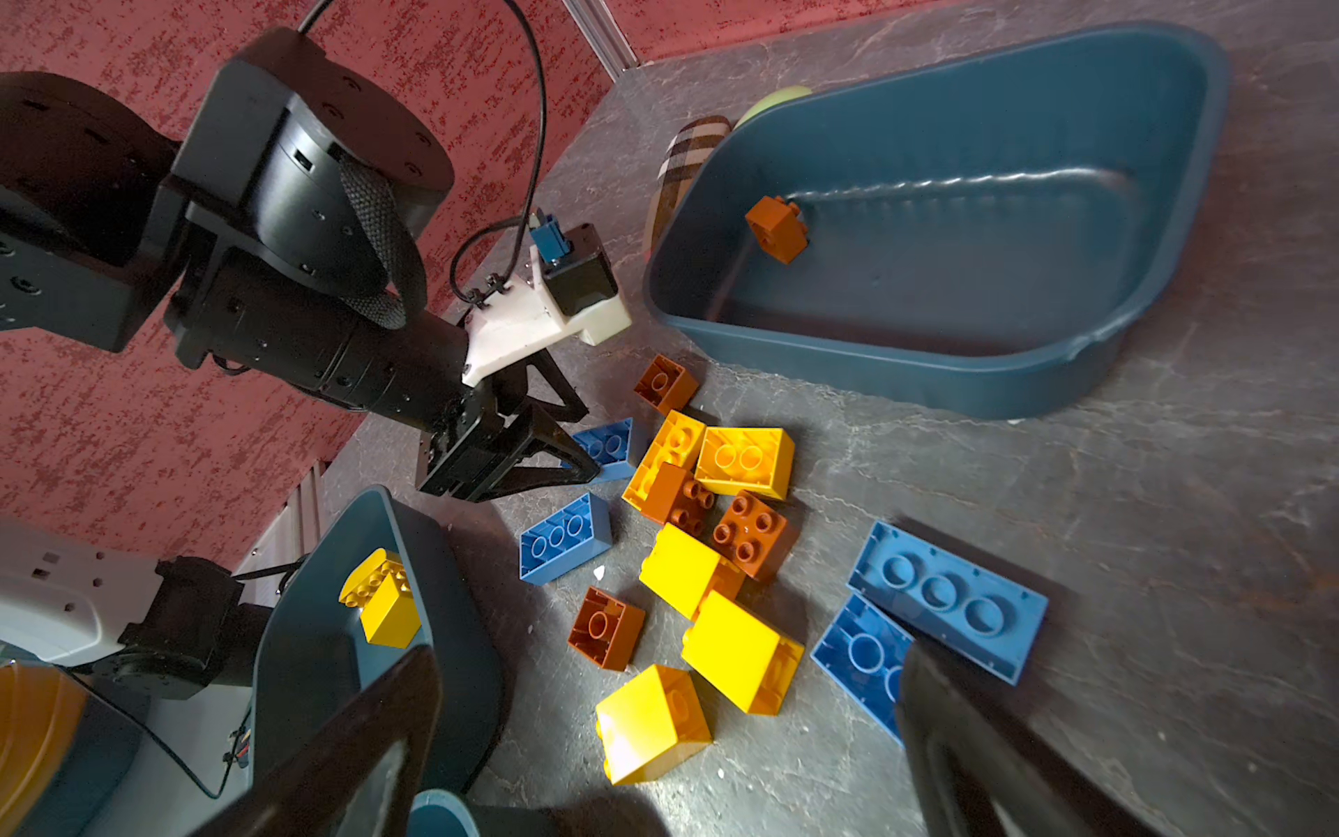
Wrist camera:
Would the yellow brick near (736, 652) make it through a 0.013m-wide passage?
No
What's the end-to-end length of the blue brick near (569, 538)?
~0.072m
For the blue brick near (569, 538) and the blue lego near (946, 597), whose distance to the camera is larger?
The blue brick
